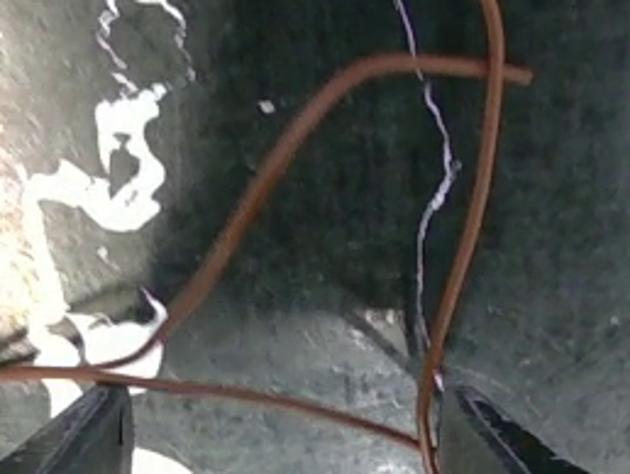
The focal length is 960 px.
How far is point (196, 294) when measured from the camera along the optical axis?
0.15 meters

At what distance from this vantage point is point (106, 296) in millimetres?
152

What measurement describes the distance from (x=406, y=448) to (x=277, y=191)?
5.2cm

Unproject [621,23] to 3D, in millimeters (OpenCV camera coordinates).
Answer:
(42, -29, 134)

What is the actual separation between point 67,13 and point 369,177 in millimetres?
49

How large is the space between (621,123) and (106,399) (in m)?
0.08

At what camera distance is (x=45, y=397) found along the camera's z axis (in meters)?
0.16

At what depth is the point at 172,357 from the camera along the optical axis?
15.7 centimetres

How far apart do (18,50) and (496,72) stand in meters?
0.07

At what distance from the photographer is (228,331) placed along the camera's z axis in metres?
0.15

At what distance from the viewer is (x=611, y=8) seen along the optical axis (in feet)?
0.44

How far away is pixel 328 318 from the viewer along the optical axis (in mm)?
154

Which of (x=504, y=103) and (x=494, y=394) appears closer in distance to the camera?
(x=504, y=103)

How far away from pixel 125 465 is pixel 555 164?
0.254ft

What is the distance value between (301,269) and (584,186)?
45 millimetres

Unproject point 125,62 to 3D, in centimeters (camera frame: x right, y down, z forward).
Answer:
(-2.7, -2.5, 13.6)

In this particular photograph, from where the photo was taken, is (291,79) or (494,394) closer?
(291,79)

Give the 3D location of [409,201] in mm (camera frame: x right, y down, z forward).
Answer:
(14, -5, 145)

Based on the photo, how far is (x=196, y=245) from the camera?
0.486 ft

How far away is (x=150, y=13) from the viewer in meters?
0.13
